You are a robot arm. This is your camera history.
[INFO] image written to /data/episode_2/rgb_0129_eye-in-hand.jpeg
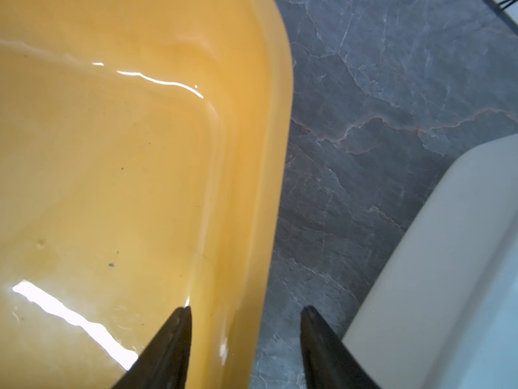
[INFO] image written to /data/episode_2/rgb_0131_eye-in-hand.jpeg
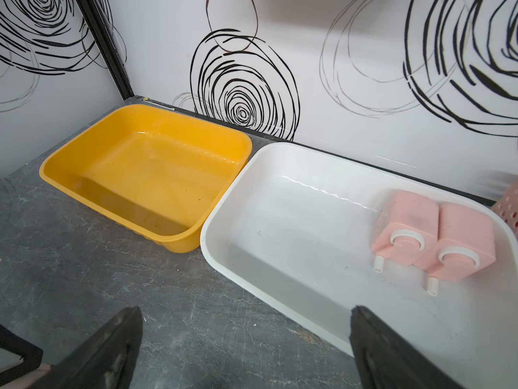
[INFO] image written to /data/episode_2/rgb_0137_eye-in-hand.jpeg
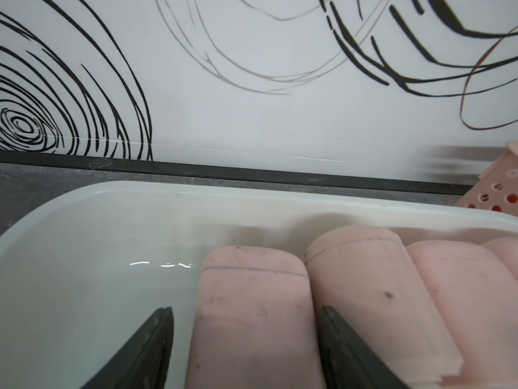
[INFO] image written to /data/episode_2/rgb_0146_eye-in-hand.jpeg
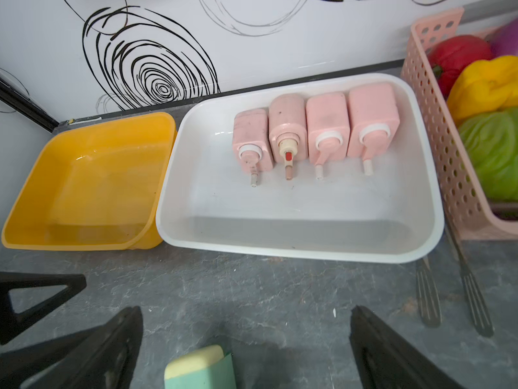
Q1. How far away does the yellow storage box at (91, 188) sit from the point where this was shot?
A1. Roughly 47 centimetres from the viewpoint.

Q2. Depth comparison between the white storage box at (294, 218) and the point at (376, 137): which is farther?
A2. Farther: the white storage box at (294, 218)

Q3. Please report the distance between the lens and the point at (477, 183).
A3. Roughly 22 centimetres.

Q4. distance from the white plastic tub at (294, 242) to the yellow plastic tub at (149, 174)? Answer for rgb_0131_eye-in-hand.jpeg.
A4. Best guess: 33 centimetres.

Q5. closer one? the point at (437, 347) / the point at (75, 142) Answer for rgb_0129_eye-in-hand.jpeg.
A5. Should be the point at (437, 347).

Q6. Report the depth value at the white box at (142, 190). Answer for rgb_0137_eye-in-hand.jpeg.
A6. 13 centimetres, roughly.

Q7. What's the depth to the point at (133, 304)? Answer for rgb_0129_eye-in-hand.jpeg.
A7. Roughly 12 centimetres from the viewpoint.

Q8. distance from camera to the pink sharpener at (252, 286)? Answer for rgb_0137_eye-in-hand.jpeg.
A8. Around 10 centimetres.

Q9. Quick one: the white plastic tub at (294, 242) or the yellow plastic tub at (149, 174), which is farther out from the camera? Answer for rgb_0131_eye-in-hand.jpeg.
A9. It would be the yellow plastic tub.

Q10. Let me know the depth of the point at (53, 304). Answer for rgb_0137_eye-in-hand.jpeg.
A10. I'd say 12 centimetres.

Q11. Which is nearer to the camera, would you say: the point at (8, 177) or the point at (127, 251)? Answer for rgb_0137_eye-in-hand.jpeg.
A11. The point at (127, 251) is closer to the camera.

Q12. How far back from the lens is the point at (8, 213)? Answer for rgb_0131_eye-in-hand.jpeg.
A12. Its depth is about 39 centimetres.

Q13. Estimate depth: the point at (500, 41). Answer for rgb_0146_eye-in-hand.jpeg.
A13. About 30 centimetres.

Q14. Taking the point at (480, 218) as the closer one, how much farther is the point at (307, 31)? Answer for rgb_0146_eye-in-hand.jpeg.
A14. 18 centimetres more distance.

